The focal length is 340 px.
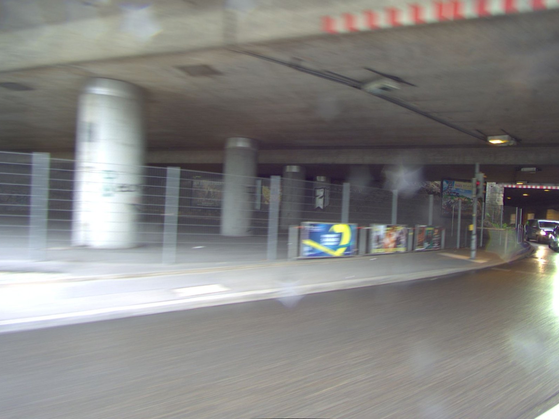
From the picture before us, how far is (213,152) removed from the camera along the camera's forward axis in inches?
965

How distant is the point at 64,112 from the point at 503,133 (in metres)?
16.8

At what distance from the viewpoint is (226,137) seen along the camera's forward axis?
16.2 meters

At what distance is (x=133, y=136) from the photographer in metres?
9.61

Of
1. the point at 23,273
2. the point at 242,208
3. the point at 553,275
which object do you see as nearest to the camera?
the point at 23,273

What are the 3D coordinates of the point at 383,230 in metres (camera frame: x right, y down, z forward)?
(3.38, 0.65, 11.01)

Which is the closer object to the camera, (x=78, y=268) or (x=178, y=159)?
(x=78, y=268)

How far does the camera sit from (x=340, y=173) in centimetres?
2925

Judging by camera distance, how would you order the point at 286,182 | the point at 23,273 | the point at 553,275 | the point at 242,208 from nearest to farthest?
1. the point at 23,273
2. the point at 553,275
3. the point at 242,208
4. the point at 286,182

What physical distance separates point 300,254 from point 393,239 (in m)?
3.95

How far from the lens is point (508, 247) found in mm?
15180

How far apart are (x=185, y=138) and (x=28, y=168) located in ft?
85.1

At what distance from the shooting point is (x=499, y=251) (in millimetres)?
13650

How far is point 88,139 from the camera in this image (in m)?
9.14

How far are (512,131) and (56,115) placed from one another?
1784 cm

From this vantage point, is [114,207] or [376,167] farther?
[376,167]

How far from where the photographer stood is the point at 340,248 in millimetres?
9860

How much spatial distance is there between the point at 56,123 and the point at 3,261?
11696mm

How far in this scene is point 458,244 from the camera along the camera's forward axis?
15.2 metres

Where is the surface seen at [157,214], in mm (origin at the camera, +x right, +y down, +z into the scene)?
(-10495, 457, 30260)

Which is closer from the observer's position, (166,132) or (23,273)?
(23,273)

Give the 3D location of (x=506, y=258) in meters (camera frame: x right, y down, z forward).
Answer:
(8.36, 1.73, 12.32)

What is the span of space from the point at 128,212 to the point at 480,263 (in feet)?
35.1
